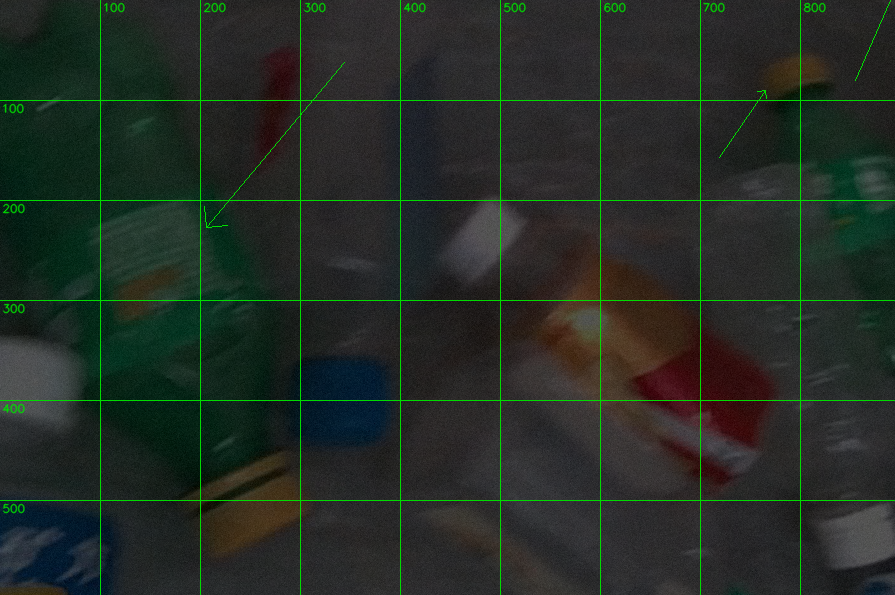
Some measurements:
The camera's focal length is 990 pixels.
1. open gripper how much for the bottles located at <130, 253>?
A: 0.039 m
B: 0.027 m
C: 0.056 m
C
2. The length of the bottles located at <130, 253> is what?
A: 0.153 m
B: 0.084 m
A
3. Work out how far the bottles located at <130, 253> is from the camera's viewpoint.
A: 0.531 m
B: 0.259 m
B
